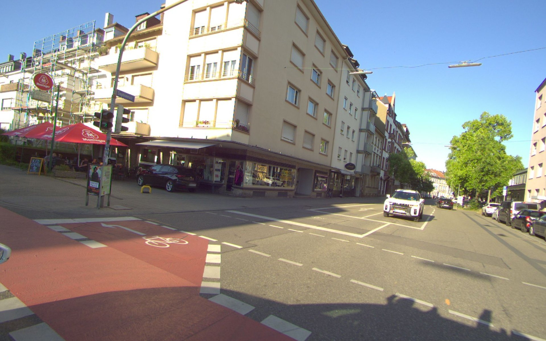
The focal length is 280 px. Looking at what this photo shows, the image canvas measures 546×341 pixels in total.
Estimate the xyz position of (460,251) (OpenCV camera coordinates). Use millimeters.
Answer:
(5767, 2175, 8689)

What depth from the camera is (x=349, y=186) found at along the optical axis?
119 ft

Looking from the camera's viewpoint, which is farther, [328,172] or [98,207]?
[328,172]

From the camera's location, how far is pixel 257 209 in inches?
529

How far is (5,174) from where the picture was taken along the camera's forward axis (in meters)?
13.6

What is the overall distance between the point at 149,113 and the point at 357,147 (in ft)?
85.3

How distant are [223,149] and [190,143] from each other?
8.52ft

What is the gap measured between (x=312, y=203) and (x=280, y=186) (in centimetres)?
266

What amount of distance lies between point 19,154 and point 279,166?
17.4 metres

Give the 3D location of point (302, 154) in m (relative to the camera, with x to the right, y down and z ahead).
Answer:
(2.35, -1.88, 23.51)

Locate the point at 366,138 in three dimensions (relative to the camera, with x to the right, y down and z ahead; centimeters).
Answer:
(1217, -502, 3692)

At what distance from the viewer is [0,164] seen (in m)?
17.6

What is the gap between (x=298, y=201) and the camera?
69.8ft

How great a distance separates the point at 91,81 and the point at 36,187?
20987mm

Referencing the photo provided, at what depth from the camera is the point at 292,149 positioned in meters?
21.9

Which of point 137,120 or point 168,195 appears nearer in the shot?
point 168,195

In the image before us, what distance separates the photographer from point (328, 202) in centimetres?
2461

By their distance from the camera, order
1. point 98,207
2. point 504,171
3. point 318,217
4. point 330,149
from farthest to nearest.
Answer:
point 504,171
point 330,149
point 318,217
point 98,207

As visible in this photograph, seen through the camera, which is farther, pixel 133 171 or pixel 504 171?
pixel 504 171

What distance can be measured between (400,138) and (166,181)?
65.6 meters

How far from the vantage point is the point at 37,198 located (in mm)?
9017

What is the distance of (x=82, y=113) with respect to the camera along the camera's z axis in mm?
25315

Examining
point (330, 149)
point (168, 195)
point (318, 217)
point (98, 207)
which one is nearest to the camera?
point (98, 207)
